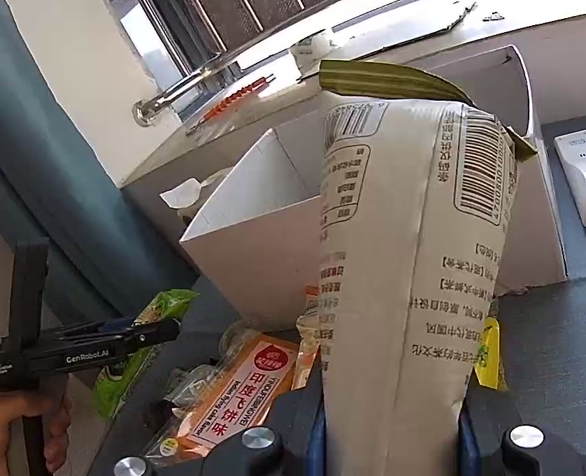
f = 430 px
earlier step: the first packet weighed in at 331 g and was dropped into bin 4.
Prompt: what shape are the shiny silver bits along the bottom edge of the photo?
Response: they look round.

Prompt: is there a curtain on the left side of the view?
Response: yes, there is

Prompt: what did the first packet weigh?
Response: the first packet weighed 331 g.

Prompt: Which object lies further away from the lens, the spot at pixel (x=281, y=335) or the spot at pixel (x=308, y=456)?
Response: The spot at pixel (x=281, y=335).

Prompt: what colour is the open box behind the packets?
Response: the open box is white.

